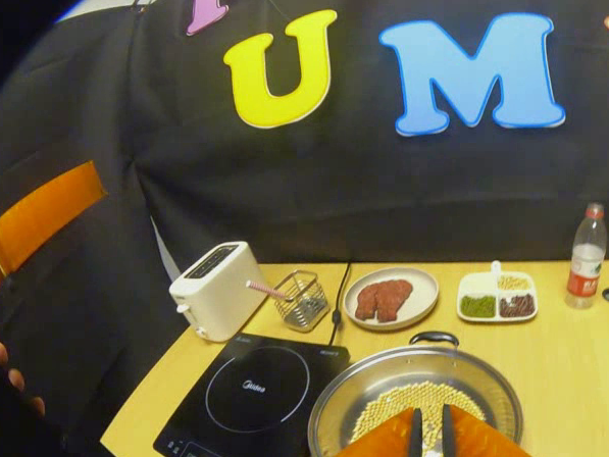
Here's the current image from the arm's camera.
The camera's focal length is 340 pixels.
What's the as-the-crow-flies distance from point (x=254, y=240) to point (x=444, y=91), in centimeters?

Just about 67.6 cm.

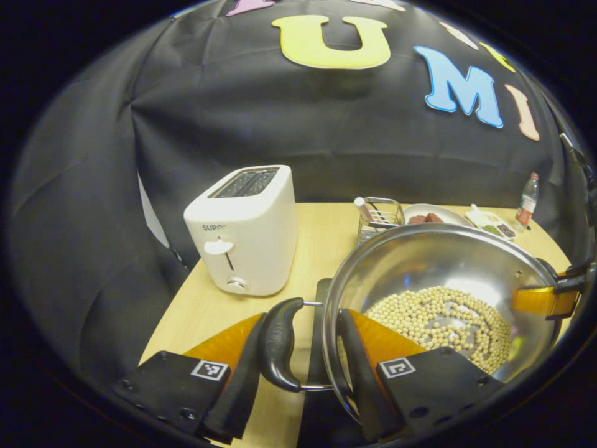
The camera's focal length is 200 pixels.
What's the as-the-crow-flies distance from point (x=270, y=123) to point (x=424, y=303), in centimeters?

Just about 55.1 cm.

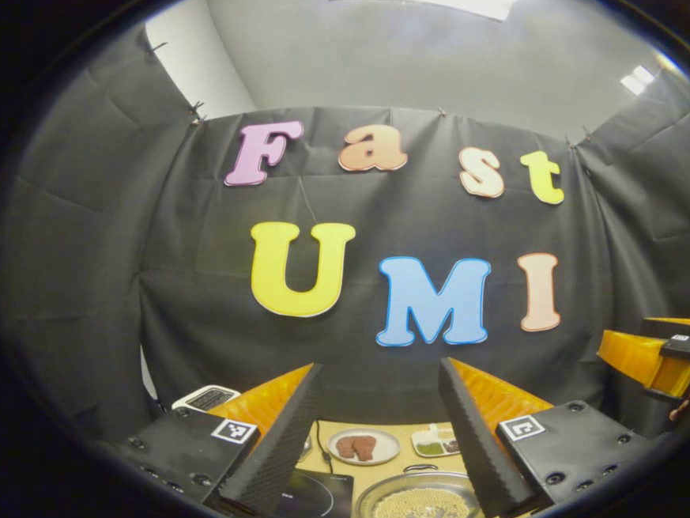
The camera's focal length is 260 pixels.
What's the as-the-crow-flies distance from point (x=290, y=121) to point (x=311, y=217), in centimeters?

Just about 56.3 cm.

